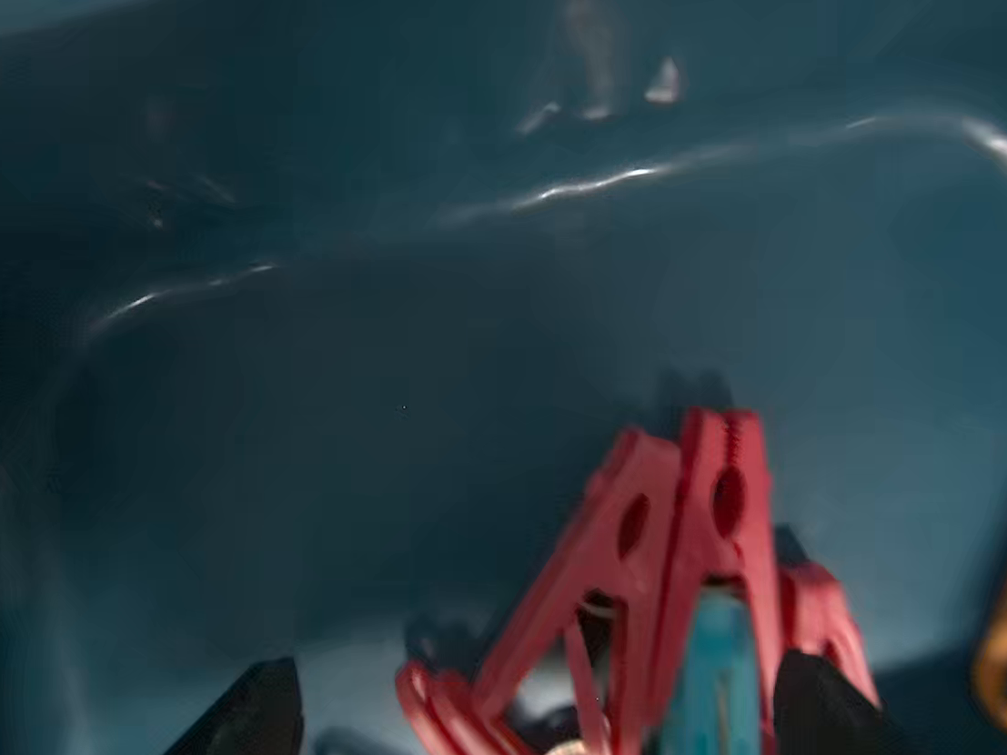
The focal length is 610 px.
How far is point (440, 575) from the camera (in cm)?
11.8
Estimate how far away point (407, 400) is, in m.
0.12
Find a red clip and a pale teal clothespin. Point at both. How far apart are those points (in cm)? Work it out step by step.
Red clip: pixel (812, 598), depth ~ 11.2 cm
Pale teal clothespin: pixel (709, 734), depth ~ 10.7 cm
Difference in the image plane ~ 2.8 cm
Depth difference = 11.2 - 10.7 = 0.5 cm
Total distance = sqrt(difference in the image plane**2 + depth difference**2) = sqrt(2.8**2 + 0.5**2) = 2.8 cm
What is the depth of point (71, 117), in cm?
7.0
